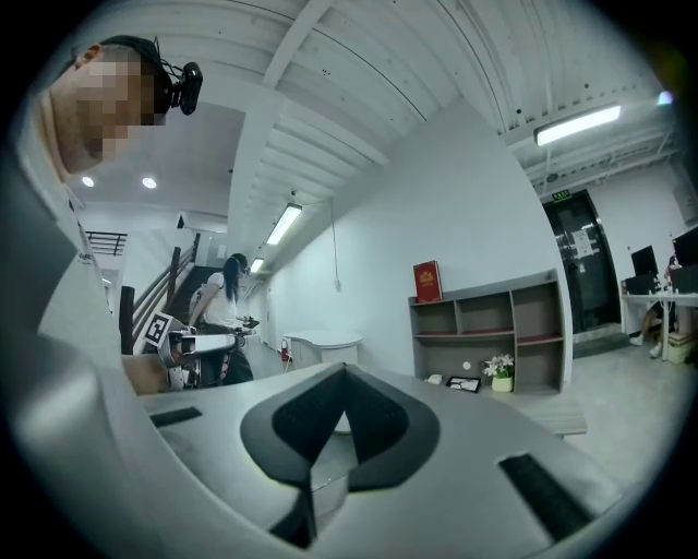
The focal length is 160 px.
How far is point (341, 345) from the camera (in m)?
1.12
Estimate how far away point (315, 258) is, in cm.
233.1
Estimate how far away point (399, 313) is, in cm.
125.3
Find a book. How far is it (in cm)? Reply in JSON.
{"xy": [426, 281], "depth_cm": 104.0}
